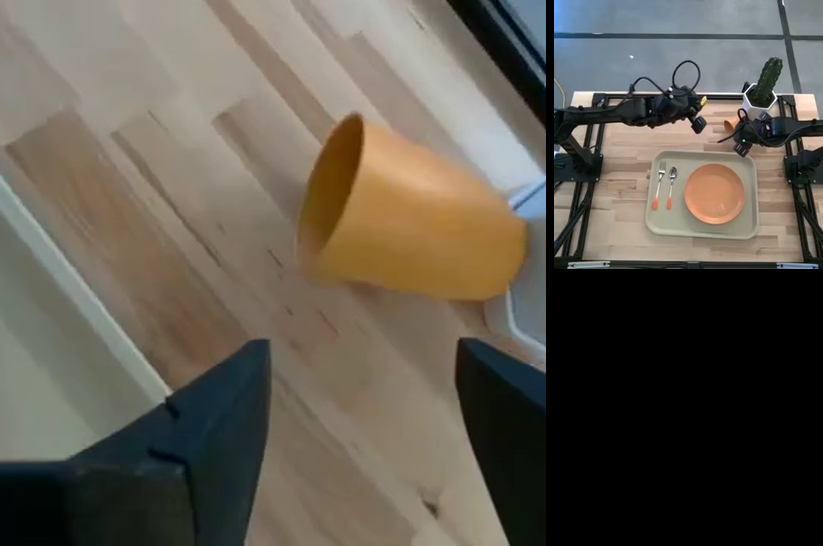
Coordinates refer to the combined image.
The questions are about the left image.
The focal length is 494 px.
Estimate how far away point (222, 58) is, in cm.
27.5
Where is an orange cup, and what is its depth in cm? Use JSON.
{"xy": [413, 228], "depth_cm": 21.8}
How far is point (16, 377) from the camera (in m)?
0.22
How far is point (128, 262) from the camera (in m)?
0.24
